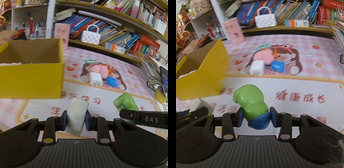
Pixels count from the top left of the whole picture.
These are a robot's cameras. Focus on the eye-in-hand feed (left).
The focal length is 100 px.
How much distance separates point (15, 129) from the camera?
0.062m

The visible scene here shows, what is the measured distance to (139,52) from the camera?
2.331 feet

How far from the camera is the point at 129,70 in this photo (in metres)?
0.555

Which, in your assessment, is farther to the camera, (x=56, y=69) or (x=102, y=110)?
(x=102, y=110)

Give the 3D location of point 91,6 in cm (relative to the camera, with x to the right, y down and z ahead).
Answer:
(5.6, -46.0, 43.4)

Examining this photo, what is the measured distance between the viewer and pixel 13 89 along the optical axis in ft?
0.676

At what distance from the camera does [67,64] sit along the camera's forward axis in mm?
425

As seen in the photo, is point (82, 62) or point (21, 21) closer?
point (82, 62)

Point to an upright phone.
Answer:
(165, 80)

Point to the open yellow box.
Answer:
[25, 75]

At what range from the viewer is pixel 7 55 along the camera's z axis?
0.954ft

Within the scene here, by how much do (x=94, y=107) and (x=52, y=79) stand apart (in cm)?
14.4

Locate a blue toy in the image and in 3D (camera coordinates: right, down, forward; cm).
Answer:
[112,81], at (11.1, -1.0, 37.0)

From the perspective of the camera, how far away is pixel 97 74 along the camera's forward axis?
0.366 meters

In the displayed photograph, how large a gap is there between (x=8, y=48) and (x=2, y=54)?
0.058 meters

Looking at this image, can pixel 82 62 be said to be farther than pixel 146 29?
No

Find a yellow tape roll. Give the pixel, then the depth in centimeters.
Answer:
(159, 96), 37.2 centimeters

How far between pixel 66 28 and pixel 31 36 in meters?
0.408

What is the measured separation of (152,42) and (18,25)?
119.6cm

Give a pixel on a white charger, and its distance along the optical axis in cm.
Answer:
(95,78), 34.6 cm

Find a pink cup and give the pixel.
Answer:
[61, 36]

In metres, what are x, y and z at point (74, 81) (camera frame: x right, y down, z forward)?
(-0.035, -0.009, 0.347)

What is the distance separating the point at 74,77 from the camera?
1.195ft
